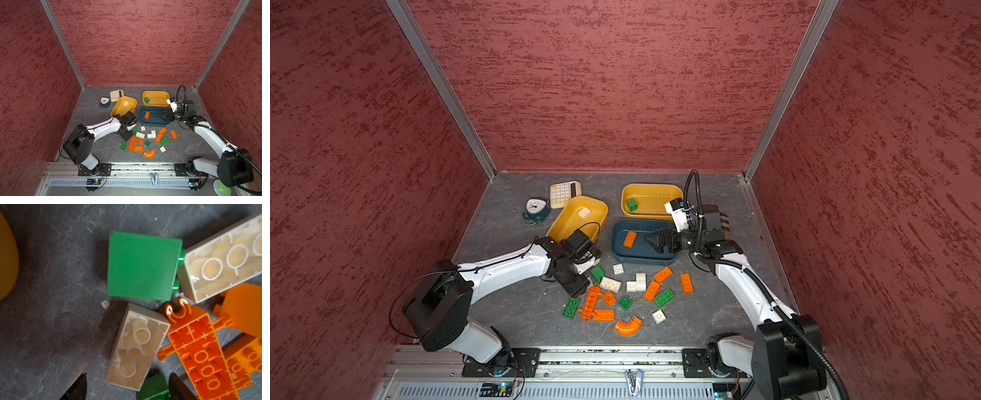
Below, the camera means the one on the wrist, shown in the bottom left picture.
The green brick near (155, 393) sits 3.6 cm from the gripper's fingertips.
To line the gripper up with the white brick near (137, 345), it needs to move 0.7 cm to the right.
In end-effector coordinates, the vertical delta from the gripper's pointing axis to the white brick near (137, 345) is 2.2 cm up.
